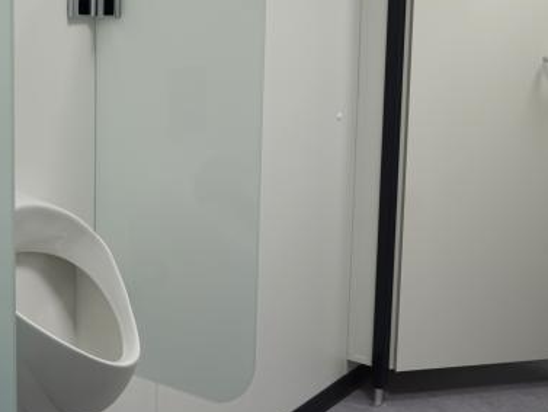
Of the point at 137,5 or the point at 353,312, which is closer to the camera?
the point at 137,5

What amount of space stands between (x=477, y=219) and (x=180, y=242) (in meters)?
1.31

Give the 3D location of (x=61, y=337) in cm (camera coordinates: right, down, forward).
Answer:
(-38, 24, 186)

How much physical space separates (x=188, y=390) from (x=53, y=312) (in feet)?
0.99

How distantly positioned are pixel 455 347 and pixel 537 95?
0.76m

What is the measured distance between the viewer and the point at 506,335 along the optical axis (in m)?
3.08

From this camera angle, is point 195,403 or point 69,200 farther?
point 195,403

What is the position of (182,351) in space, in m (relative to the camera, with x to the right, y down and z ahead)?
(-0.17, 0.27, 1.92)

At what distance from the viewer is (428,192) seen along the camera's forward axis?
2875 millimetres

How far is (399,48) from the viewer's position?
278 cm

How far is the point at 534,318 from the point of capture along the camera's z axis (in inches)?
122

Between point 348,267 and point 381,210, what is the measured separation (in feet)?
0.64

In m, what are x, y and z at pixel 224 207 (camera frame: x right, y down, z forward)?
(-0.09, 0.00, 1.82)

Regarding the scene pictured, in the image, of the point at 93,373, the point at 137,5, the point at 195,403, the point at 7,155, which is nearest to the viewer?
the point at 7,155

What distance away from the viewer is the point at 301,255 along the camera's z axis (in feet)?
8.87

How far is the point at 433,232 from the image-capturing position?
9.55ft

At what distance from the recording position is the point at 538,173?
3.00m

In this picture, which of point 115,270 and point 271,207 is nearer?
point 115,270

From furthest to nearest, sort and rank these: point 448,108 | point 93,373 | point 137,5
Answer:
point 448,108, point 137,5, point 93,373

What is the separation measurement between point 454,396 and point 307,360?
53 cm

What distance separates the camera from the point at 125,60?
1859mm

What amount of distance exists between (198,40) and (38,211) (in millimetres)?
401

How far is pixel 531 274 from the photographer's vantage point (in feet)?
10.1
